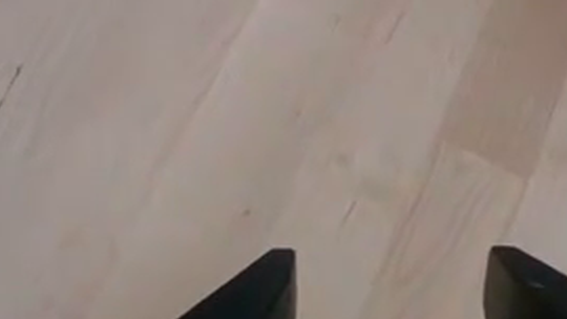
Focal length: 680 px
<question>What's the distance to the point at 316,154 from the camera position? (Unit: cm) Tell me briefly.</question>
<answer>The point at 316,154 appears at a camera distance of 28.8 cm.</answer>
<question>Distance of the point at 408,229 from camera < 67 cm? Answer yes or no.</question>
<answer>Yes.</answer>
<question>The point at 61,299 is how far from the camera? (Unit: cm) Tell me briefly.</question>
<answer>The distance between the lens and the point at 61,299 is 26.0 cm.</answer>
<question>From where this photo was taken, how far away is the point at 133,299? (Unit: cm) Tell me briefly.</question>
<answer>The point at 133,299 is at a depth of 26.5 cm.</answer>
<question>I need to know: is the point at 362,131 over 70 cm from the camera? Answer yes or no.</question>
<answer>No.</answer>
